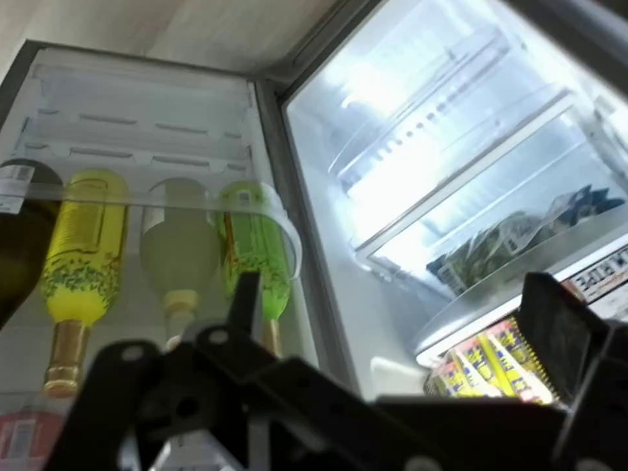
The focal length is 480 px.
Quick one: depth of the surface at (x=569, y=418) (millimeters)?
82 mm
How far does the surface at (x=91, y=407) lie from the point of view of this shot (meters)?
0.090 m
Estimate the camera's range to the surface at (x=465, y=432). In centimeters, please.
8.9 cm
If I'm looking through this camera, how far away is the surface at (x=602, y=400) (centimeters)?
8.9 cm
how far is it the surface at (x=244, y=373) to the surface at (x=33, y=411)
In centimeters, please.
42.7 cm
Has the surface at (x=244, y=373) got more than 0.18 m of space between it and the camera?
no
